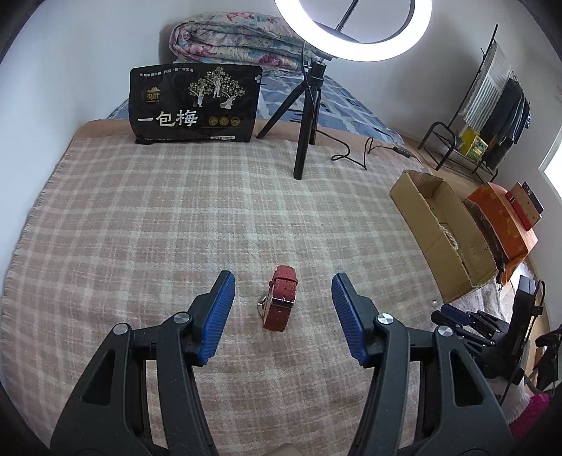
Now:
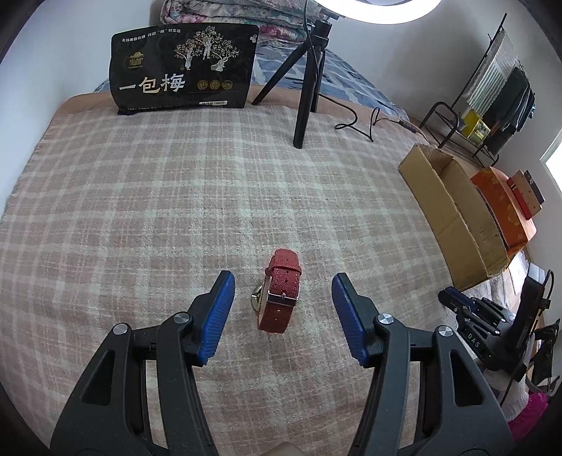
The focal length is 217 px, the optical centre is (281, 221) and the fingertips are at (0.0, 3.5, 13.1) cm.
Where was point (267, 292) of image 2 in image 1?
[271, 298]
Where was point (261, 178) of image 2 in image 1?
[266, 206]
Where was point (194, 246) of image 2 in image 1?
[210, 263]
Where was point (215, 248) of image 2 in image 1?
[228, 265]
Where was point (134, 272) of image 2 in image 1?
[158, 282]
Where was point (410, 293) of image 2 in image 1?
[397, 304]
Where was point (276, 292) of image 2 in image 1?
[278, 296]
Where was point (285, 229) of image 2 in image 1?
[286, 250]
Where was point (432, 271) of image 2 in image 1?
[419, 284]
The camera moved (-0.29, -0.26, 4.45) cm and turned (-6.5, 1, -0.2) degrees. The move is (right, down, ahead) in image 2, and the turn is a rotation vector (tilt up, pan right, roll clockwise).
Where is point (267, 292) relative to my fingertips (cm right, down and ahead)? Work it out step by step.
In image 1: (271, 298)
Lens distortion: too large to triangulate
Depth ≈ 13.4 cm
Right of the camera = (x - centre x) * depth / focal length = (267 - 281) * 13.4 / 217 = -0.9 cm
Down from the camera = (y - centre y) * depth / focal length = (292 - 221) * 13.4 / 217 = 4.4 cm
From the fingertips = (right, down, depth) - fingertips = (-0.9, 4.4, 13.4) - (0.0, 3.5, 13.1) = (-0.9, 0.9, 0.3) cm
Between the fingers? maybe
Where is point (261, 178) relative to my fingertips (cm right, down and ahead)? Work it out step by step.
In image 1: (266, 206)
Lens distortion: small
Corrected for the turn = (266, 206) rotated by (6.5, -1, 0.2) degrees = (262, 181)
Parallax in y = 181 - 178 = 3 px, too small to triangulate
Depth ≈ 25.3 cm
Right of the camera = (x - centre x) * depth / focal length = (261 - 281) * 25.3 / 217 = -2.3 cm
Down from the camera = (y - centre y) * depth / focal length = (178 - 221) * 25.3 / 217 = -5.0 cm
From the fingertips = (right, down, depth) - fingertips = (-2.3, -5.0, 25.3) - (0.0, 3.5, 13.1) = (-2.3, -8.5, 12.2) cm
Between the fingers? no
